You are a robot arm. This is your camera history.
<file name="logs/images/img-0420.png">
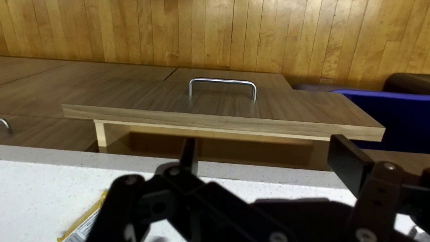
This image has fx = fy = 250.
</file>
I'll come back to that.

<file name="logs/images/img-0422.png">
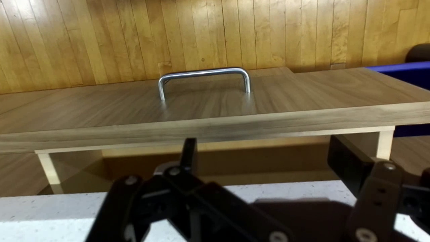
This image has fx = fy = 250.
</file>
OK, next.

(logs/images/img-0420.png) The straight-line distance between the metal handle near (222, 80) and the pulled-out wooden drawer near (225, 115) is 81 mm.
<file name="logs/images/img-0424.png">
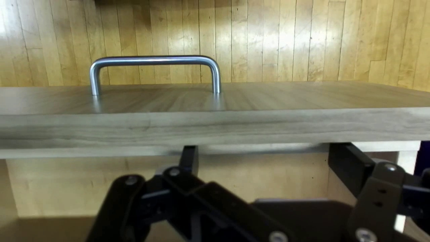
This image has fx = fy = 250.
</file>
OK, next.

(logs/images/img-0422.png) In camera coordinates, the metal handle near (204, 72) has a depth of 278 mm.
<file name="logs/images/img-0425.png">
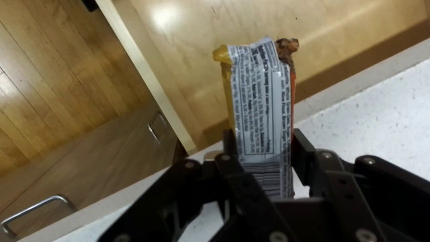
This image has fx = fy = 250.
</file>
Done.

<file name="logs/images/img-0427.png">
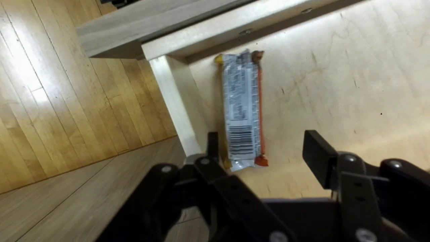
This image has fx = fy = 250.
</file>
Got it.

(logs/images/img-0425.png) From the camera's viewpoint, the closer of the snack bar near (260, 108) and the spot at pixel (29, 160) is the snack bar near (260, 108).
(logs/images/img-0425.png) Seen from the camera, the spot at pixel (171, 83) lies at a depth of 306 mm.
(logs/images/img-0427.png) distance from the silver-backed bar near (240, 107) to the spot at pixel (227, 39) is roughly 65 mm
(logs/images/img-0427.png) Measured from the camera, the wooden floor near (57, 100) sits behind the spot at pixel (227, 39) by 782 mm.
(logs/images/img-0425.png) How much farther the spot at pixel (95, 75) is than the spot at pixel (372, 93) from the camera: 807 mm.
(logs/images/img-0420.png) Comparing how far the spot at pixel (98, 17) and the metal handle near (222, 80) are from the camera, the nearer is the metal handle near (222, 80).
